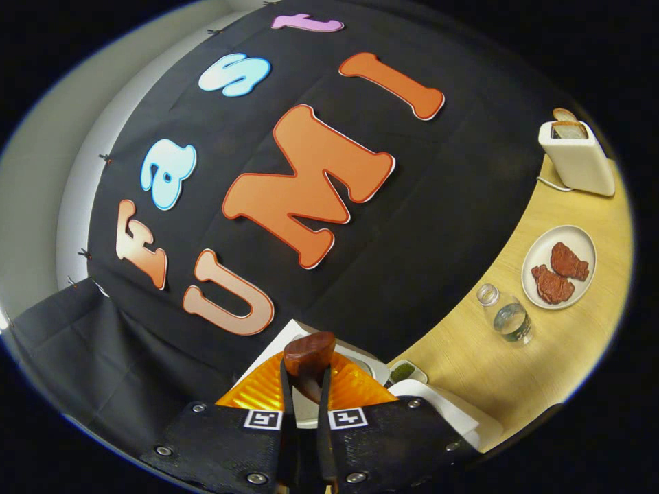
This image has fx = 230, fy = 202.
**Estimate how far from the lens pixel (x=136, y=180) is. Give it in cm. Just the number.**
51.5

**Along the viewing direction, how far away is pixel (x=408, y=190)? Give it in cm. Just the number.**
49.9

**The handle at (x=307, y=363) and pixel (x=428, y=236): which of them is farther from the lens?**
pixel (x=428, y=236)

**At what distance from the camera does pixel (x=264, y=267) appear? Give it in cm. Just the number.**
57.0

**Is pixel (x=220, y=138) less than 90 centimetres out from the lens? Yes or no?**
Yes.

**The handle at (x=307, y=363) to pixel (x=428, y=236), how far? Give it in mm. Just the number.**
519

